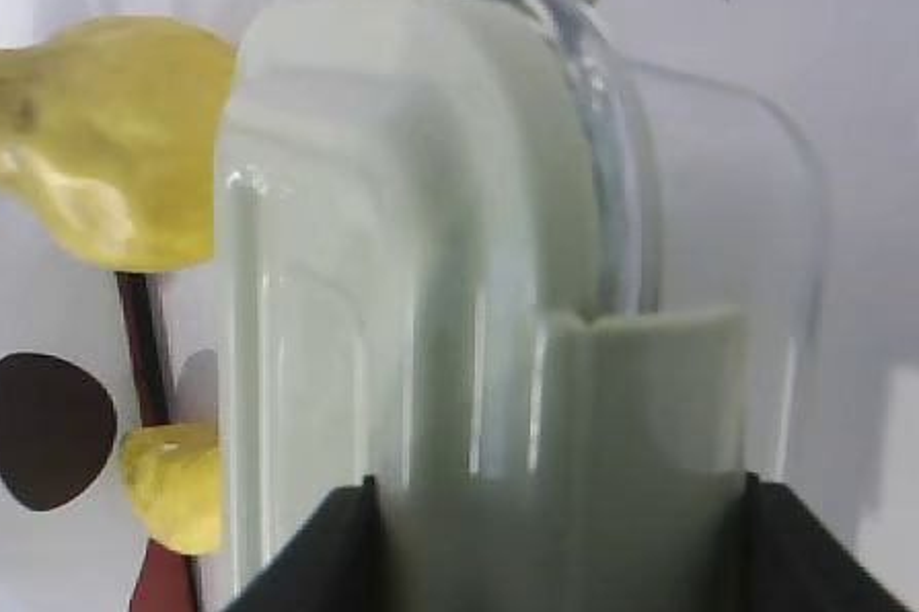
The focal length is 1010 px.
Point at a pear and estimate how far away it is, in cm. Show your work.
Position in the image: (91, 122)
Endpoints: (67, 29), (67, 249)
Size in the image = 249 - 29 = 220 px
Actual size ≈ 5.8 cm
Distance from the camera = focal length × actual size / size in the image = 1010 × 5.8 / 220 = 26.6 cm
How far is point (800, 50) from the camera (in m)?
0.155
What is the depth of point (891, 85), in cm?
14.5
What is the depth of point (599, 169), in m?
0.099
